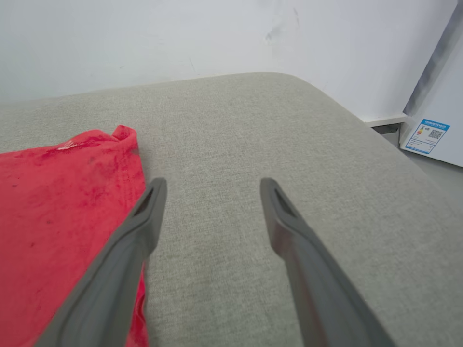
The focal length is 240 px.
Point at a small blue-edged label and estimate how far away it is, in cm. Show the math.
Location: (428, 134)
Endpoints: (415, 152), (437, 122)
Apparent span = √((437 - 415)² + (152 - 122)²) = 37 px
Physical span ≈ 10.8 cm
Depth = focal length · physical span / apparent span = 240 · 10.8 / 37 = 70.1 cm
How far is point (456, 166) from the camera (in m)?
0.715
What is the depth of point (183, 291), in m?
0.148
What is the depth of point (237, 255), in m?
0.164
